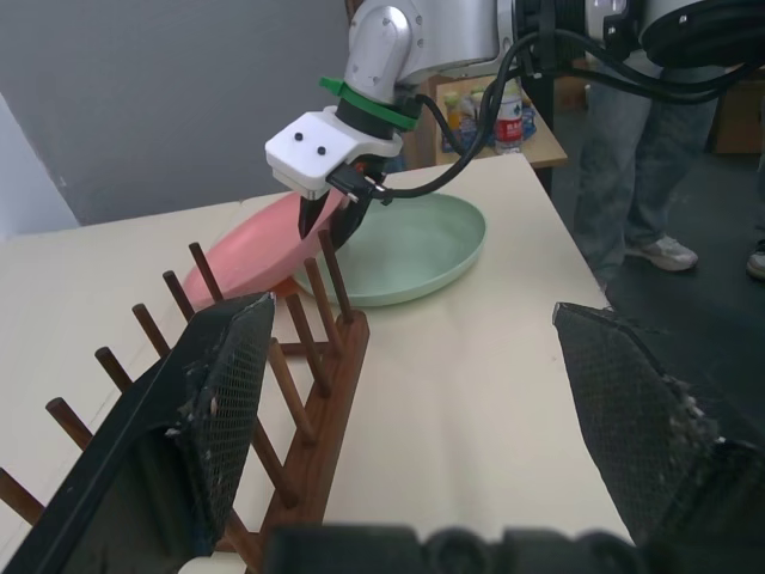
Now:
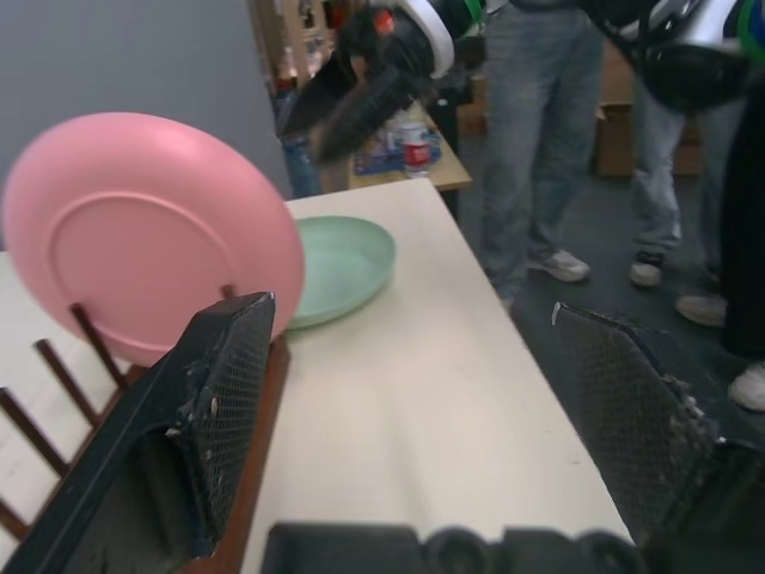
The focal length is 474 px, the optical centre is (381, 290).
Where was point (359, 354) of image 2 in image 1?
[441, 336]
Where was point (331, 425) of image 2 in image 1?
[410, 407]
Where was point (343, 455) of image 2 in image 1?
[421, 440]
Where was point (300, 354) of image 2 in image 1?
[380, 333]
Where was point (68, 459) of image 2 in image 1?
hidden
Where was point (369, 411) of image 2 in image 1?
[450, 397]
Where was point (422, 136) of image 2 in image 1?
[516, 111]
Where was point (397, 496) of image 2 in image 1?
[476, 490]
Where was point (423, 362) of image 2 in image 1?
[510, 350]
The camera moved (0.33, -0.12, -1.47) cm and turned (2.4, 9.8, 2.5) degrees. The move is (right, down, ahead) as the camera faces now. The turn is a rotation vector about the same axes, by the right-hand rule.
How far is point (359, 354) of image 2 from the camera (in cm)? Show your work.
Same point in image 1: (441, 336)
Lens distortion: small
With the camera's turn undone = (441, 336) rotated by (-2.4, -9.8, -2.5) degrees = (362, 355)
Parallax in x = 362 - 359 = 3 px, too small to triangulate
Depth: about 36.0 cm
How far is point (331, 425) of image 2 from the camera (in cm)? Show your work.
Same point in image 1: (410, 407)
Lens distortion: small
With the camera's turn undone = (410, 407) rotated by (-2.4, -9.8, -2.5) degrees = (334, 429)
Parallax in y = 429 - 425 = 4 px, too small to triangulate
Depth: about 30.9 cm
